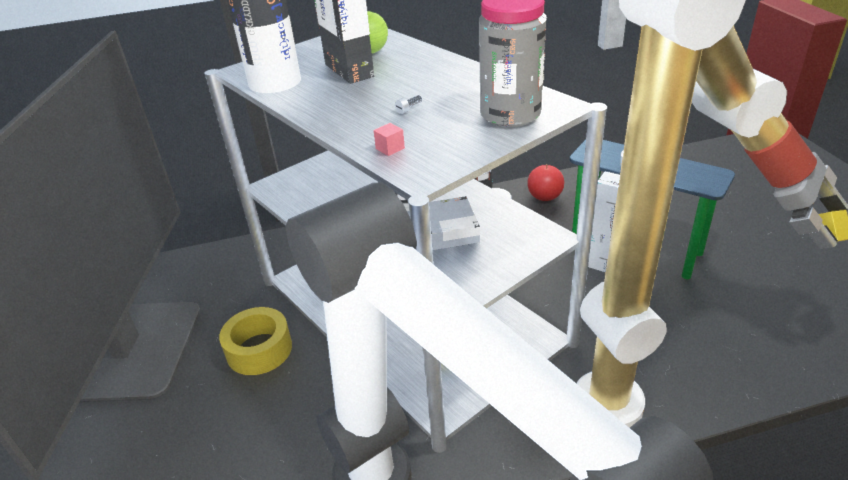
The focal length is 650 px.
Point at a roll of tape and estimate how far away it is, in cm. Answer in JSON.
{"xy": [251, 328], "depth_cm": 112.1}
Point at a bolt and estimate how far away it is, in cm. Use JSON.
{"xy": [405, 105], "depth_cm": 81.9}
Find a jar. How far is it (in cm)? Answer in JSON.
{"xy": [511, 61], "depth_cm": 72.7}
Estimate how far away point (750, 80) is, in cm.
75.5
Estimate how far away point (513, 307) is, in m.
1.133
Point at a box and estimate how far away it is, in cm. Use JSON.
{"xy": [453, 223], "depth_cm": 93.6}
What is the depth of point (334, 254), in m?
0.529
